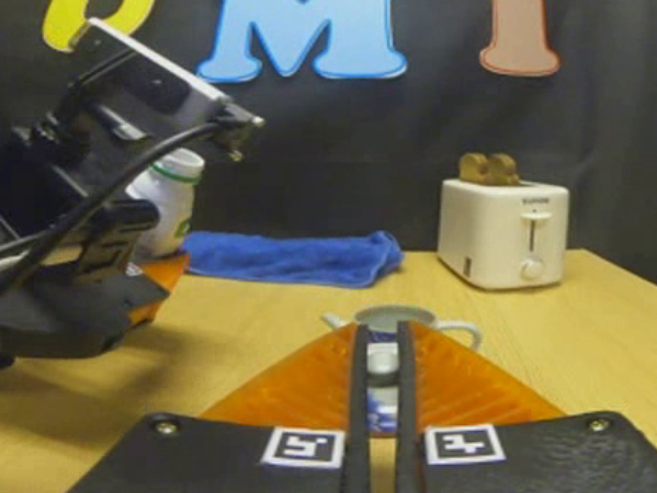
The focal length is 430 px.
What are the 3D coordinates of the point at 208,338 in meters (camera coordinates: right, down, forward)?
(-0.113, 0.101, 0.386)

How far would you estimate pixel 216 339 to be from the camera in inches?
15.06

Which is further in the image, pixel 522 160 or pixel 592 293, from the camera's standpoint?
pixel 522 160

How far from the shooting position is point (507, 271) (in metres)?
0.505

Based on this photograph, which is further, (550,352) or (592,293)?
(592,293)

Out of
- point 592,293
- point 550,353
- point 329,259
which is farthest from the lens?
point 329,259

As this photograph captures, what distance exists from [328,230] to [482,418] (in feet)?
2.209

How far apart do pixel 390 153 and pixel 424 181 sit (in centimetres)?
7.9

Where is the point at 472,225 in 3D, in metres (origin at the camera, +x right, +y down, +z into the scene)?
(0.186, -0.028, 0.534)

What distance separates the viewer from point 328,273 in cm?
59.6

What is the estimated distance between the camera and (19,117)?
28.02 inches

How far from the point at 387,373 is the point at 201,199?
2.326 feet

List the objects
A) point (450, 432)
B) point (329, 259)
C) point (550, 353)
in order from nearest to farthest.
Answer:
point (450, 432) → point (550, 353) → point (329, 259)

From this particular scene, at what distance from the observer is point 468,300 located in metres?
0.506

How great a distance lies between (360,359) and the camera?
0.398 feet

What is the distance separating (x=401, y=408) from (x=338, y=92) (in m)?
0.680

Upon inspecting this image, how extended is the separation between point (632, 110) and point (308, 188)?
2.017 ft

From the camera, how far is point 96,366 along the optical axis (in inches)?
11.86

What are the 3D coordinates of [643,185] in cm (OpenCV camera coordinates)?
(55.9, -9.8, 59.7)

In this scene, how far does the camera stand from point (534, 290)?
0.517m

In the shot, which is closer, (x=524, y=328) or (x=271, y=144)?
(x=524, y=328)

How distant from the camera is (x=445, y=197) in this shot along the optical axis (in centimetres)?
66.2

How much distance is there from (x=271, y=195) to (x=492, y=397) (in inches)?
26.85
